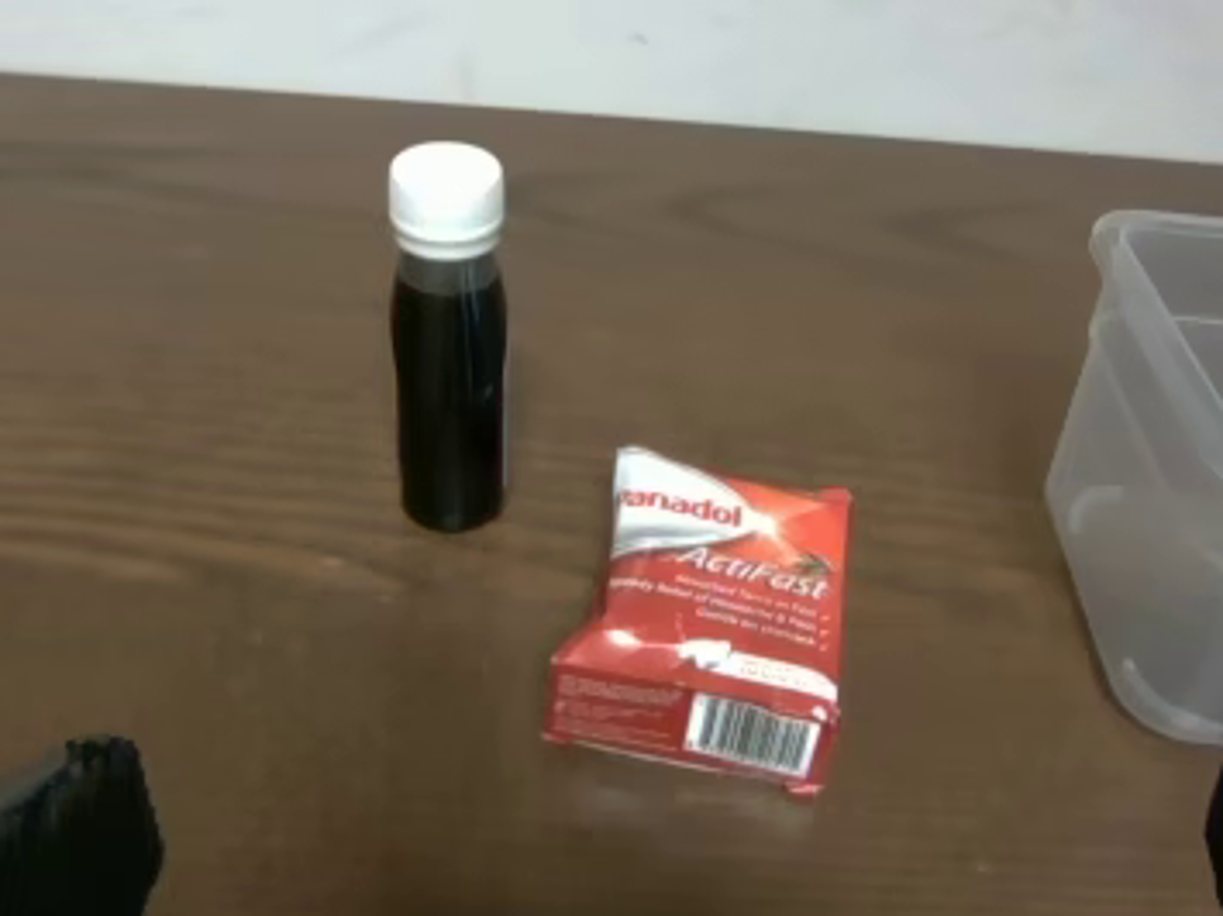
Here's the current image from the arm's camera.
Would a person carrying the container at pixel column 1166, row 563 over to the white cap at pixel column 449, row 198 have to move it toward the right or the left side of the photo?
left
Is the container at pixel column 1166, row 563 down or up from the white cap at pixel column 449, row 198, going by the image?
down
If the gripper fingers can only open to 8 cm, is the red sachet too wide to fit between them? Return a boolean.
False
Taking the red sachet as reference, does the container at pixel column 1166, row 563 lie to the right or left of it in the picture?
right
